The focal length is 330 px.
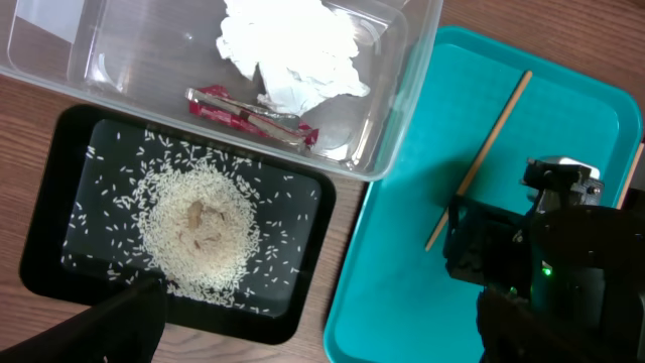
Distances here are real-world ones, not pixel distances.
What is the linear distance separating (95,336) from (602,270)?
0.21m

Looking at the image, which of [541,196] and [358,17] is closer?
[541,196]

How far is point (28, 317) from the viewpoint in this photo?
0.35 meters

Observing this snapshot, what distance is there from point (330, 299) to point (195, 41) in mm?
318

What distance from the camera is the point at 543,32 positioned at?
0.39m

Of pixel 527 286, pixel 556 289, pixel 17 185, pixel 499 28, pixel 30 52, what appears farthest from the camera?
pixel 499 28

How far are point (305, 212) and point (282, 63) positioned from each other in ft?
0.52

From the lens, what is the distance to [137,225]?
13.65 inches

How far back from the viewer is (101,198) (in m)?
0.34

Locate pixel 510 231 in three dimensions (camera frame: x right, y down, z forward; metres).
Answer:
(0.155, 0.041, 0.271)

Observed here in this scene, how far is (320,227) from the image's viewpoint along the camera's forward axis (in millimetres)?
372

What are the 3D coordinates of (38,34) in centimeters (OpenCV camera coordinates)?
(-23.5, -12.2, 26.8)

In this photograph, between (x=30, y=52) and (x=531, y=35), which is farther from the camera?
(x=531, y=35)

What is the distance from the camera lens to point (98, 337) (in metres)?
0.07

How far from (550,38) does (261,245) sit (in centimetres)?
41.9

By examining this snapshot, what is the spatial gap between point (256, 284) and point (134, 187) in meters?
0.17

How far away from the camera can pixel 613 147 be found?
1.332 feet

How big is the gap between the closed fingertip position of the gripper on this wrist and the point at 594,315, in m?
0.16

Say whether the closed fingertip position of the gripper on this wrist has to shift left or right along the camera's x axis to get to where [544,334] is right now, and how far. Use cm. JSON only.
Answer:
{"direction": "right", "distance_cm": 4.7}

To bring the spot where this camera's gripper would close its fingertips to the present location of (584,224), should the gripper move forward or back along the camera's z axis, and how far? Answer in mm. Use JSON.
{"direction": "forward", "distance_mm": 89}

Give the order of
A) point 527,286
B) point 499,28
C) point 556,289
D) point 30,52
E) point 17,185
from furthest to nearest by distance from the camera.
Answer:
1. point 499,28
2. point 17,185
3. point 30,52
4. point 527,286
5. point 556,289

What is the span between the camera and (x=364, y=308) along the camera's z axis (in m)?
0.39

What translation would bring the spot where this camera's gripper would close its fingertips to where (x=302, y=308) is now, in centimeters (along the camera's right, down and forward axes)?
(-2.3, 11.0, 28.0)

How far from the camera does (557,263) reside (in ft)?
0.57

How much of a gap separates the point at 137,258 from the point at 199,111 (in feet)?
0.56

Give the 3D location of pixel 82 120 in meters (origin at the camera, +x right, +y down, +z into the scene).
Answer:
(-0.243, -0.063, 0.327)

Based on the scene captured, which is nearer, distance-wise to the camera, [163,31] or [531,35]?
[163,31]
